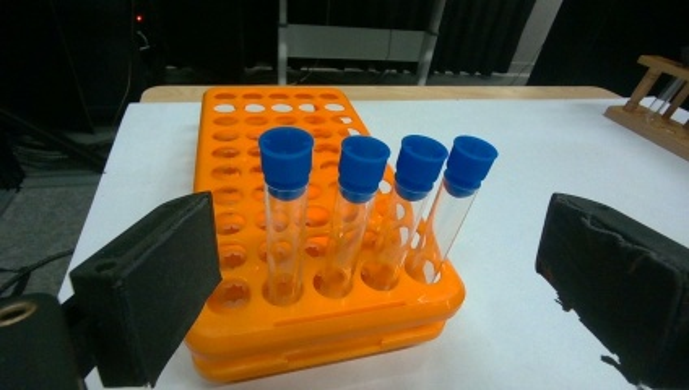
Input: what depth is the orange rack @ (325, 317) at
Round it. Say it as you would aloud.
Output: fifteen centimetres
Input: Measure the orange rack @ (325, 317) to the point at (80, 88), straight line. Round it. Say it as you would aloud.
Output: one hundred forty-one centimetres
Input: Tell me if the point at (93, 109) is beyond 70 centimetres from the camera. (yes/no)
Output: yes
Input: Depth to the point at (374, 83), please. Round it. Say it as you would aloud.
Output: two hundred thirteen centimetres
